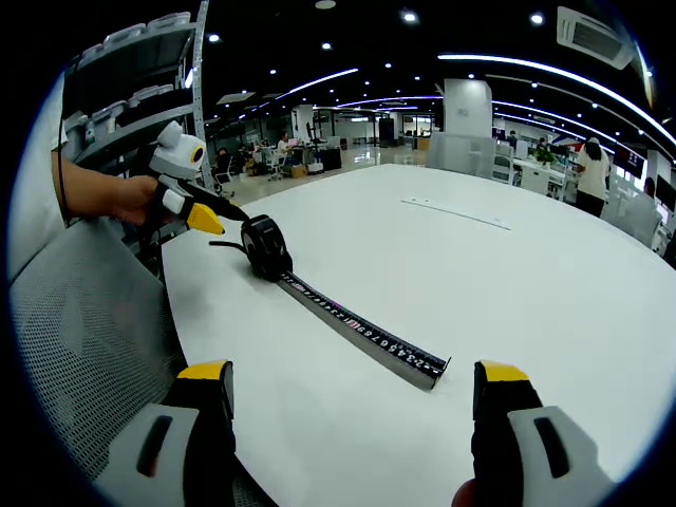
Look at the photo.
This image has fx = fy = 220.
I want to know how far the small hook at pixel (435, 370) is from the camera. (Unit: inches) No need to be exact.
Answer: 6 in.
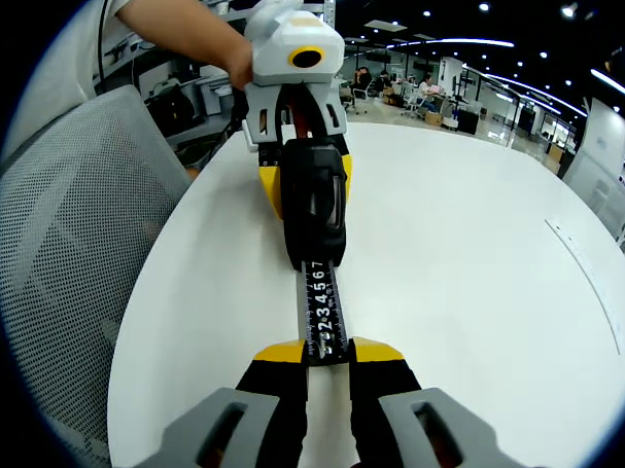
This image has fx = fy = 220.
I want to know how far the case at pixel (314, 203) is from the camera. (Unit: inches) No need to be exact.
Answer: 5 in.
